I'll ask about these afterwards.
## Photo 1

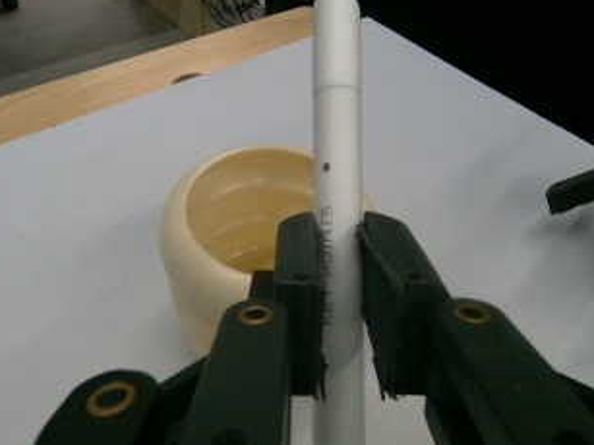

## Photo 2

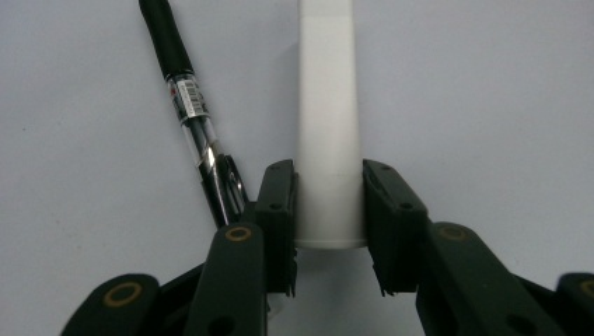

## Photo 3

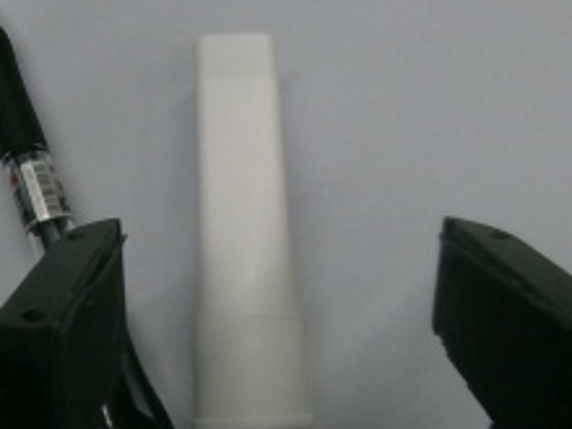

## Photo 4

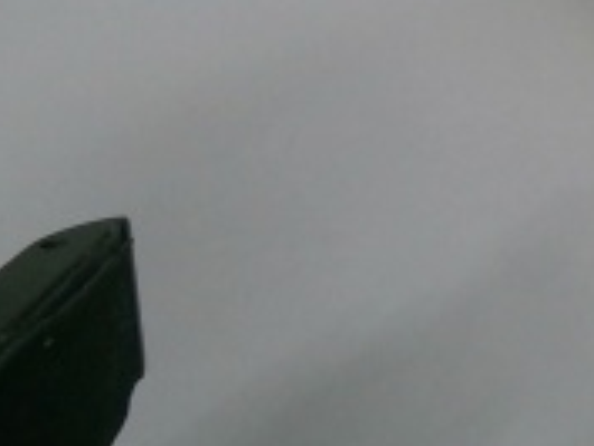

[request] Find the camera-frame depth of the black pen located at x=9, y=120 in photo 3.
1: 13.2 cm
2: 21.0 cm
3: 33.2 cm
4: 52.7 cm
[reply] 1
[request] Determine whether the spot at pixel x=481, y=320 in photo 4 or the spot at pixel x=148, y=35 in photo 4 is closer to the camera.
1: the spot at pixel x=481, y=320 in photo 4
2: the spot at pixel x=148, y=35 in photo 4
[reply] 1
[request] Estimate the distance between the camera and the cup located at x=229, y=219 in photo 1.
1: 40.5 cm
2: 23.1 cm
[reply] 2
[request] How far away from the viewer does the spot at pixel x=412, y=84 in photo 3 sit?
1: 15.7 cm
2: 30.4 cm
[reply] 1
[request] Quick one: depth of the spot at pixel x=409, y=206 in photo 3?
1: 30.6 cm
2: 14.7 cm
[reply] 2
